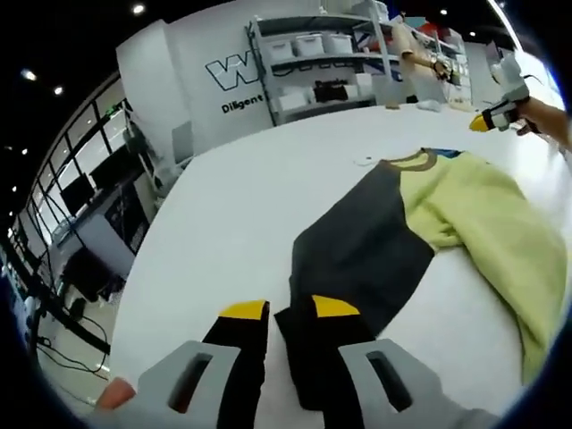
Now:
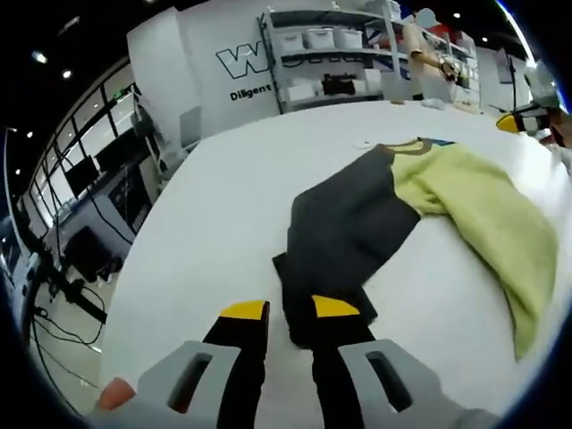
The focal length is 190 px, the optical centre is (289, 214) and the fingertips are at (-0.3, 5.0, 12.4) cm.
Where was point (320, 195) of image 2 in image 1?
[323, 232]
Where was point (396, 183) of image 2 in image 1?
[407, 212]
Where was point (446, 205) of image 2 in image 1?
[460, 233]
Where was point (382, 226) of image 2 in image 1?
[395, 268]
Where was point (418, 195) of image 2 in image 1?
[431, 225]
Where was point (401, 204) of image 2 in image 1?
[414, 238]
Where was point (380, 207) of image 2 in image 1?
[391, 245]
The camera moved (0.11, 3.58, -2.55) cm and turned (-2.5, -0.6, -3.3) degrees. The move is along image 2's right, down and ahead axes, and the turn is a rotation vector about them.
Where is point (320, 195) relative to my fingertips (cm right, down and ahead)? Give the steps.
Same point in image 1: (323, 232)
Lens distortion: small
Corrected for the turn = (323, 232) rotated by (2.5, 0.6, 3.3) degrees = (324, 226)
Shift in y = 226 - 195 = 31 px
Pixels from centre = 226 - 214 = 12 px
Depth = (focal length · move down - pixels from centre · move ahead) / shift = (190 · 3.58 - 12 · (-2.55)) / 31 = (680.2 - (-30.6)) / 31 = 710.8 / 31 = 22.9 cm
Right of the camera = (x - centre x) · depth / focal length = (320 - 289) · 22.9 / 190 = 3.7 cm
Down from the camera = (y - centre y) · depth / focal length = (195 - 214) · 22.9 / 190 = -2.3 cm
Offset = (right, down, depth) - fingertips = (3.7, -2.3, 22.9) - (-0.3, 5.0, 12.4) = (4.0, -7.3, 10.5) cm
Between the fingers? no
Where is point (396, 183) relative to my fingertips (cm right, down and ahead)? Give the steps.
Same point in image 1: (407, 212)
Lens distortion: too large to triangulate
Depth by eye ≈ 21.1 cm
Right of the camera ≈ 13.4 cm
Down from the camera ≈ -3.9 cm
Offset = (right, down, depth) - fingertips = (13.4, -3.9, 21.1) - (-0.3, 5.0, 12.4) = (13.7, -8.9, 8.7) cm
Between the fingers? no
